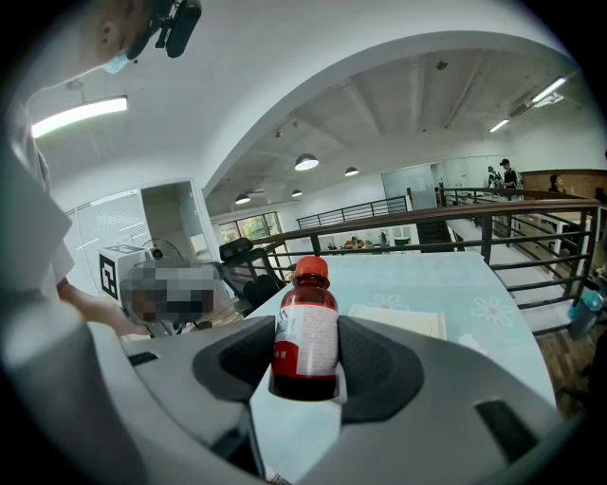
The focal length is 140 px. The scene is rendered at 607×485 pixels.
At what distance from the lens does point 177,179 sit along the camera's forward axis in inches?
72.85

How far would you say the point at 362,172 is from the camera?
5311mm

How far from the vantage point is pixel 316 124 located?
3282 mm

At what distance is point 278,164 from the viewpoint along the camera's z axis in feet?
15.926

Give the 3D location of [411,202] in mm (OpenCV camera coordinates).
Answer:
(4026, -1634, 4605)

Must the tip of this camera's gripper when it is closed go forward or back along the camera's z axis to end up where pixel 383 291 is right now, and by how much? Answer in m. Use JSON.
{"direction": "forward", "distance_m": 0.419}

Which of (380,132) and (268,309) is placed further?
(380,132)

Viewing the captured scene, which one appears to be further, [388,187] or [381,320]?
[388,187]

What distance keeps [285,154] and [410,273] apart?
510.5cm

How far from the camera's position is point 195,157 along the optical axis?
6.670ft

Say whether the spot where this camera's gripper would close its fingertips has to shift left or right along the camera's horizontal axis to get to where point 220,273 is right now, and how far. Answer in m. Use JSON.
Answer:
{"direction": "left", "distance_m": 0.093}

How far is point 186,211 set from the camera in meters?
2.485

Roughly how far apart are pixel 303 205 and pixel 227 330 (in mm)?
7217

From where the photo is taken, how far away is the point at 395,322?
0.294m

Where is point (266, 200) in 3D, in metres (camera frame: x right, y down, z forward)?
(-1.584, -1.845, 5.638)

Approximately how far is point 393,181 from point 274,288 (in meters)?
6.245

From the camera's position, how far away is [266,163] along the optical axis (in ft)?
14.848

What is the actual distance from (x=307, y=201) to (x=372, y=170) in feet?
10.609

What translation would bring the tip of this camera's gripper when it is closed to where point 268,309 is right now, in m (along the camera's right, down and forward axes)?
(-0.163, 0.247, 0.515)

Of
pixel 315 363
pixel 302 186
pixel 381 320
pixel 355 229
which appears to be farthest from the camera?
pixel 302 186

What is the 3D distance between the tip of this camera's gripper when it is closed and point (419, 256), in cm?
87.0

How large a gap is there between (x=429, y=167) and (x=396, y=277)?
655.5cm

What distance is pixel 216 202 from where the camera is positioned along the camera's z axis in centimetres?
453.4

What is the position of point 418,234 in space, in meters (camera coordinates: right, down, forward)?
(3.118, -0.292, 3.332)

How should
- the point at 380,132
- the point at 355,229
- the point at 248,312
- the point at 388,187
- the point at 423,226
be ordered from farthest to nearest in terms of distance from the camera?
the point at 388,187, the point at 380,132, the point at 423,226, the point at 355,229, the point at 248,312

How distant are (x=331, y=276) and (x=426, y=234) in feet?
14.208

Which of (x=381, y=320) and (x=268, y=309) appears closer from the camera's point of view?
(x=381, y=320)
